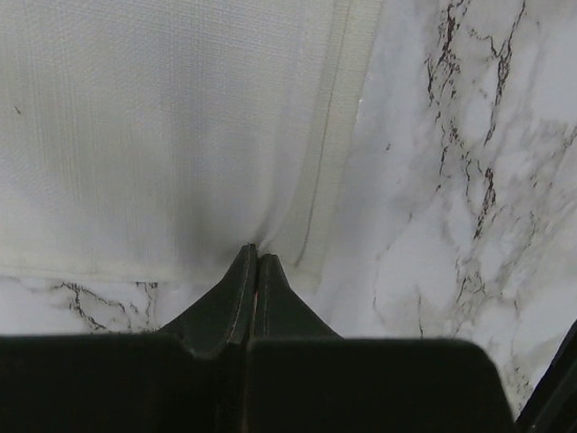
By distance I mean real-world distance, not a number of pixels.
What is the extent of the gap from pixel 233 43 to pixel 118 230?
7.5cm

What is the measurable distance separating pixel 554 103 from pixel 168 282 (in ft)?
0.497

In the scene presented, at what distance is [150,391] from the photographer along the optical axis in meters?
0.035

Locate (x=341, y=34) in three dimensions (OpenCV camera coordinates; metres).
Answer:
(0.016, -0.054, 0.120)

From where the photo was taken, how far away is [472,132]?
0.141 meters

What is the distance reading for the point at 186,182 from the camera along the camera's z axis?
13.8 cm

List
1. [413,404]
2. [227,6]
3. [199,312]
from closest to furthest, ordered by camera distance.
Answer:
1. [413,404]
2. [199,312]
3. [227,6]

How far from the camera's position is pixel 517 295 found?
0.599 feet

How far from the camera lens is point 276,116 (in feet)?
0.426

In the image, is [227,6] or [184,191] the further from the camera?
[184,191]

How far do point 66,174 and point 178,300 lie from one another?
6.3 centimetres

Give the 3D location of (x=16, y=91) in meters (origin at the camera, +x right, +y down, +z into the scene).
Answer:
(-0.080, -0.037, 0.117)

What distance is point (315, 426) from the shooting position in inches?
1.17

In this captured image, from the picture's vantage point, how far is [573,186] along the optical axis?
157 millimetres

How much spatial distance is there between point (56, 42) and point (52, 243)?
0.069 metres

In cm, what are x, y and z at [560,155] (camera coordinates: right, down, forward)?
(9.9, -2.2, 14.9)

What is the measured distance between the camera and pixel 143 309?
16.2 centimetres

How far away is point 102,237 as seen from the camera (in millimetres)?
144

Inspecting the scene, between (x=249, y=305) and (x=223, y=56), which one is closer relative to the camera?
(x=249, y=305)

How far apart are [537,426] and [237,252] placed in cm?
21.6

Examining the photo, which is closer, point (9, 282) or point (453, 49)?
point (453, 49)

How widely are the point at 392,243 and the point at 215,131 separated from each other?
3.14 inches

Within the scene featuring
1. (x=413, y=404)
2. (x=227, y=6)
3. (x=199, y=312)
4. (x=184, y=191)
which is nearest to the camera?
(x=413, y=404)
